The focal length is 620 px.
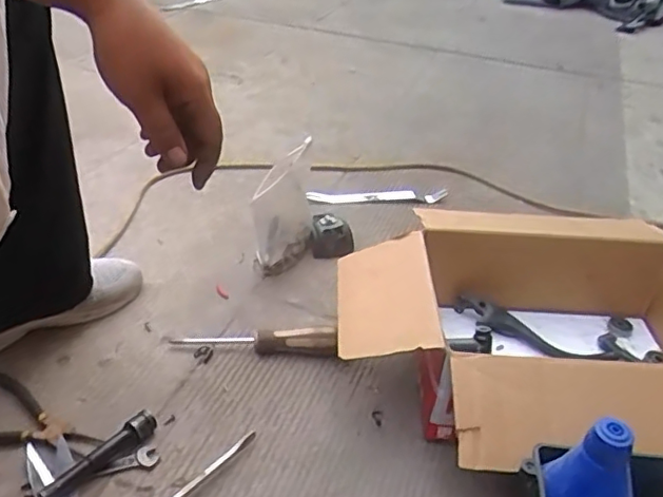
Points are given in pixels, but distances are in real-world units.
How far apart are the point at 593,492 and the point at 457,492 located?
0.192m

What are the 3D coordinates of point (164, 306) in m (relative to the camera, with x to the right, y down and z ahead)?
(-0.221, 0.077, 0.822)

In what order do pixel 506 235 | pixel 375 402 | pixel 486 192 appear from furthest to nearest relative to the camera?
pixel 486 192 → pixel 506 235 → pixel 375 402

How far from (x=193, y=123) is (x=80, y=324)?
422mm

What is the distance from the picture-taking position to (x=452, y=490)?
0.633 meters

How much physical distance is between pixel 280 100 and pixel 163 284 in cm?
81.8

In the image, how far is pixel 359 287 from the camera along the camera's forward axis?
72.3 cm

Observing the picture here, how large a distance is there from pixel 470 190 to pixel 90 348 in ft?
2.771

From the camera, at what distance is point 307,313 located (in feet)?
2.746

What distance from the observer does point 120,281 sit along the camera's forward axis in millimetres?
823

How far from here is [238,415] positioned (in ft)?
2.240

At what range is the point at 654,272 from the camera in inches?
34.13

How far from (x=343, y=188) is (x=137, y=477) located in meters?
0.699

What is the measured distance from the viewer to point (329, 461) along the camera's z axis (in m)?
0.647

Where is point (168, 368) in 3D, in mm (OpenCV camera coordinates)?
(-194, 142, 734)

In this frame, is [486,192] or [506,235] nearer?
[506,235]

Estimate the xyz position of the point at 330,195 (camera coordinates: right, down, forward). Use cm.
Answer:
(-0.2, -9.8, 116.1)

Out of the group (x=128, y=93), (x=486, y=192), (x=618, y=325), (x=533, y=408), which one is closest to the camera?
(x=128, y=93)

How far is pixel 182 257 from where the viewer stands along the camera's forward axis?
3.044ft

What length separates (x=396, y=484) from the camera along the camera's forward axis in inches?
24.88

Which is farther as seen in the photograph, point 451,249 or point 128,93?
point 451,249

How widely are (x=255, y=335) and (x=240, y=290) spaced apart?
0.399 ft

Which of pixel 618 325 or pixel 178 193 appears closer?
pixel 618 325
